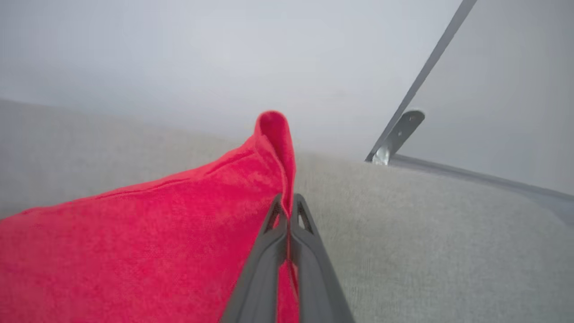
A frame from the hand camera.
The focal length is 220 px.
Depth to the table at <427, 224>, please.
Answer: 25.2 cm
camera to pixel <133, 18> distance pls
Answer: 30.9 cm
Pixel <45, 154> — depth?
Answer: 26.4 cm
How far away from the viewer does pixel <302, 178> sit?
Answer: 26.9 cm
